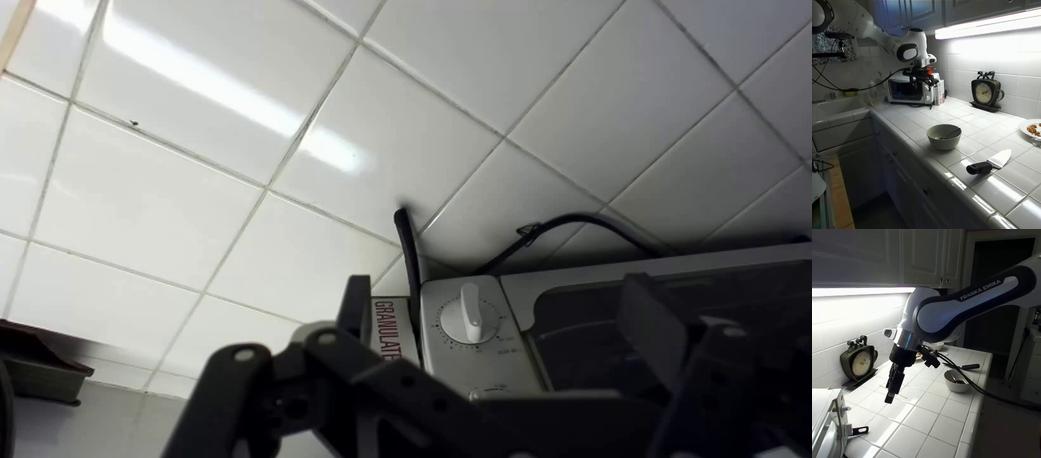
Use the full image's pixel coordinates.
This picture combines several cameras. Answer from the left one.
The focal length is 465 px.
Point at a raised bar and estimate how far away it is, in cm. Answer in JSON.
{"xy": [469, 306], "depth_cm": 30.7}
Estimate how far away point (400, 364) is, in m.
0.10
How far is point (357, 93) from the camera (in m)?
0.28
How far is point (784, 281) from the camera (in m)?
0.37
